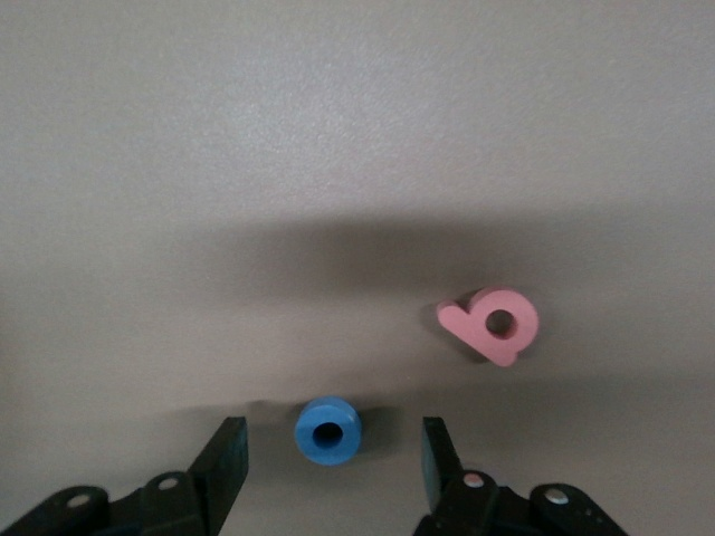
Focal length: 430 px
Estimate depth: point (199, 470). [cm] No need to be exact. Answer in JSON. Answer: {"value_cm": 12}
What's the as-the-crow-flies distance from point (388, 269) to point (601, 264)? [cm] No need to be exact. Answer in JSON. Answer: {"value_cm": 8}
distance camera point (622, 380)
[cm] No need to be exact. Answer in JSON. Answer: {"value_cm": 16}
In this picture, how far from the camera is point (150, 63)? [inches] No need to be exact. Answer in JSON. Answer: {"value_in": 6}
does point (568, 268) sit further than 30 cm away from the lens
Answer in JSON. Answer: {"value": false}
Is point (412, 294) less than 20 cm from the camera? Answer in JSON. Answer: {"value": true}
